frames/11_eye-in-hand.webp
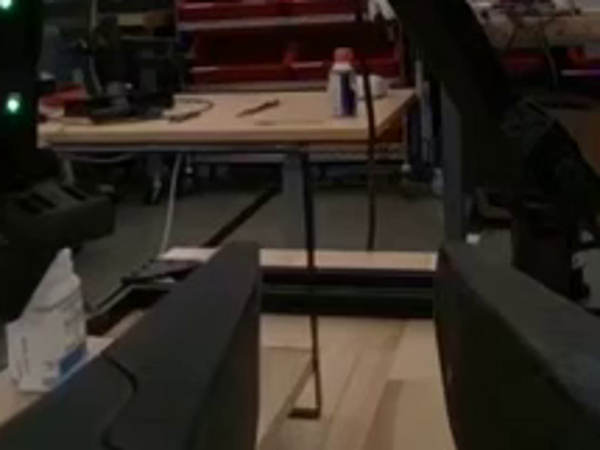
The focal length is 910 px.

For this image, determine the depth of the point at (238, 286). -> 92 mm
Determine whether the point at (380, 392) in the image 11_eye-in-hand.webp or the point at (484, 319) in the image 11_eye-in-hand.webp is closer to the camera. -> The point at (484, 319) in the image 11_eye-in-hand.webp
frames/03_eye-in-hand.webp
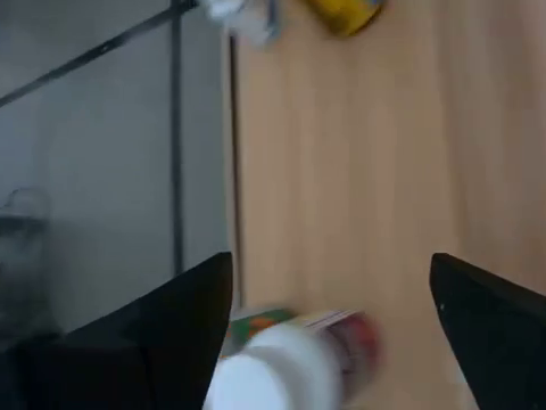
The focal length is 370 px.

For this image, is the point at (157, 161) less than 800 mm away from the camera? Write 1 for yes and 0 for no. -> 0
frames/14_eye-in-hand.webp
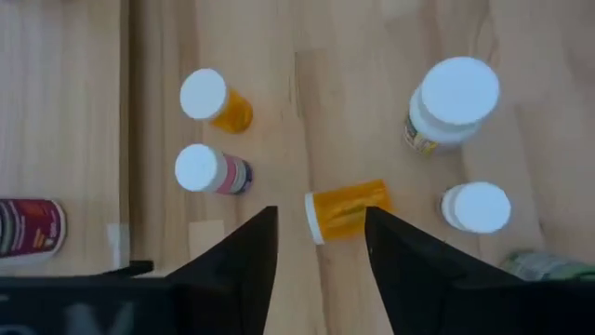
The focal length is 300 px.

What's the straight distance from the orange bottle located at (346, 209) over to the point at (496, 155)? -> 143 mm
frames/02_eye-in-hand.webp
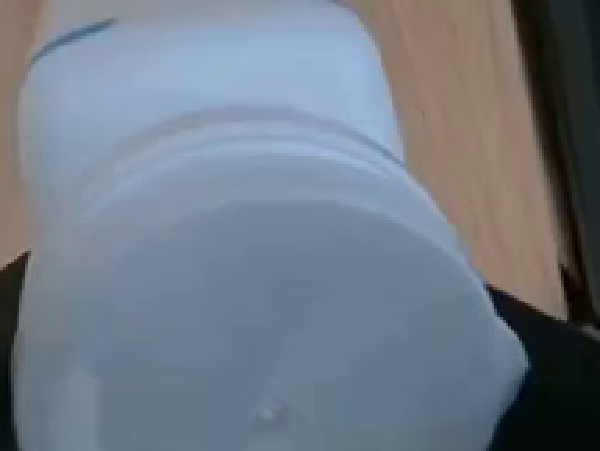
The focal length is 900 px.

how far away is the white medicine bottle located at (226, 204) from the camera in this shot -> 66 mm
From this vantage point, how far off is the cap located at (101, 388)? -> 69 mm
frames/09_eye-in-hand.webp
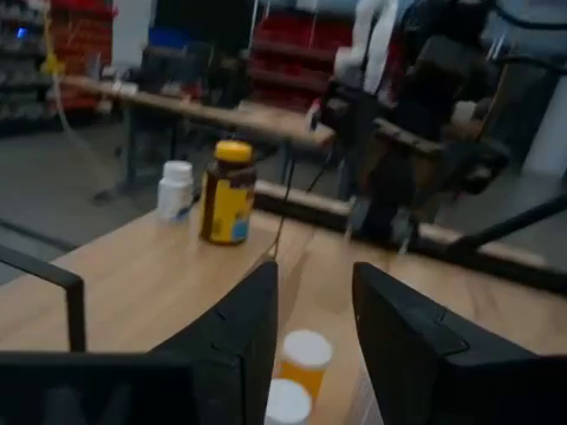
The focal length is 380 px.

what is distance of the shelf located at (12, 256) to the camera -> 196 mm
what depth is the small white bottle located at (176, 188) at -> 567 mm
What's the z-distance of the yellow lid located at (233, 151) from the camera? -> 511 mm
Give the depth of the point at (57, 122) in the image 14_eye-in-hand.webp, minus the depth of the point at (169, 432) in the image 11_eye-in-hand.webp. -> 260 mm
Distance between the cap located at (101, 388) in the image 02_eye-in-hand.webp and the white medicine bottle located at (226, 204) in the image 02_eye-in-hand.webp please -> 17 mm
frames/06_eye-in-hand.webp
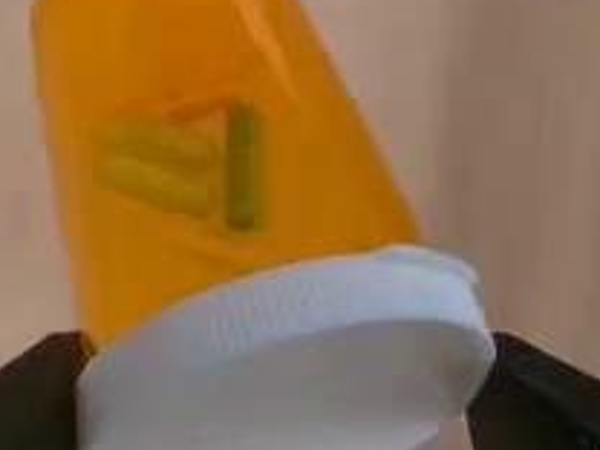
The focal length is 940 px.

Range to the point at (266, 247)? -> 88 mm
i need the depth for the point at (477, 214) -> 226 mm
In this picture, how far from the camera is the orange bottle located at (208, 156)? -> 96 mm
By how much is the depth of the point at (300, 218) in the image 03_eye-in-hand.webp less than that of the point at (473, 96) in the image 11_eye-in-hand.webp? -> 362 mm
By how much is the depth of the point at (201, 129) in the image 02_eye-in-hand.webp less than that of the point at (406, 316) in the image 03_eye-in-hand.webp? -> 189 mm
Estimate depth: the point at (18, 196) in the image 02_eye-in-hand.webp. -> 154 mm
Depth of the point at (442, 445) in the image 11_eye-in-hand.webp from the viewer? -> 578 mm
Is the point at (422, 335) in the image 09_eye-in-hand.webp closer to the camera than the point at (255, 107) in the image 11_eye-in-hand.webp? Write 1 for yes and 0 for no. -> 1
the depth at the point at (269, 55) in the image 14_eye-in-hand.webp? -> 328 mm
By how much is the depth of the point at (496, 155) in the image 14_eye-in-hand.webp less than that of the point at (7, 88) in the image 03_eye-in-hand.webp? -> 2531 mm
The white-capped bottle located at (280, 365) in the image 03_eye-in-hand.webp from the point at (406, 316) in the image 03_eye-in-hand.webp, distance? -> 123 mm
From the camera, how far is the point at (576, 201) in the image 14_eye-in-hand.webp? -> 246 mm
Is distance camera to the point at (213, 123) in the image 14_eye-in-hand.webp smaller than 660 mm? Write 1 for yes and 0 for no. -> 1
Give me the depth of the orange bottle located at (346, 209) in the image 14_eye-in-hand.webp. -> 251 mm
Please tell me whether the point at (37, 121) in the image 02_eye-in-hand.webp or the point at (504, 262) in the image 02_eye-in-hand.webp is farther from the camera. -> The point at (504, 262) in the image 02_eye-in-hand.webp
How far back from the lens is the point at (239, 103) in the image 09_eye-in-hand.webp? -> 3093 mm
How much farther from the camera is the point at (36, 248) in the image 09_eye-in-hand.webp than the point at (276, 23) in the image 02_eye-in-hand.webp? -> 1987 mm
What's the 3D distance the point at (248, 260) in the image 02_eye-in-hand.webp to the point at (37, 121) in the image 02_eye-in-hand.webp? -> 33 mm
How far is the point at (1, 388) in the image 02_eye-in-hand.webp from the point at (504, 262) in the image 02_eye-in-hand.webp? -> 122 mm
